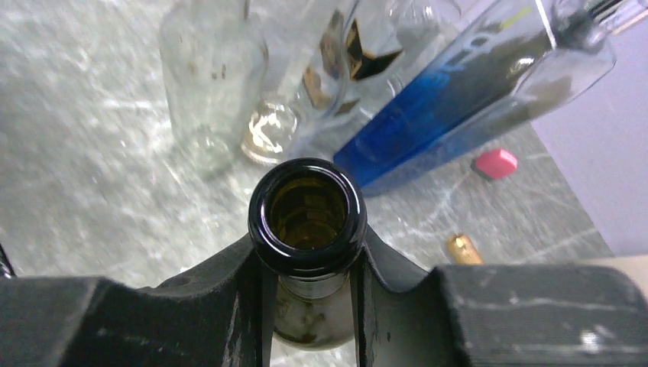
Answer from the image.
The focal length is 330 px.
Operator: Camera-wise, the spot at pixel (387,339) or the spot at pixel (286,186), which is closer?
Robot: The spot at pixel (387,339) is closer.
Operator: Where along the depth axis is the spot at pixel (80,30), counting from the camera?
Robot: The camera is 35.0cm from the spot at pixel (80,30).
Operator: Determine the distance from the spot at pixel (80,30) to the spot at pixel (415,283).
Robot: That's roughly 43.8cm.
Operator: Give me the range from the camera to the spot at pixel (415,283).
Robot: It's roughly 7.2cm from the lens.
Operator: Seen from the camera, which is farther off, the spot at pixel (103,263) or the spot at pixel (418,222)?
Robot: The spot at pixel (418,222), I'd say.
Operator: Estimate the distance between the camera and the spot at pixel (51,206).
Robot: Close to 29.7cm.
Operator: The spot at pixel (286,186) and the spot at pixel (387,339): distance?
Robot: Just about 5.8cm.
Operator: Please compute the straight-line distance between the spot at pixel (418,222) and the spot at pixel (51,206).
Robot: Around 39.6cm, point to point.
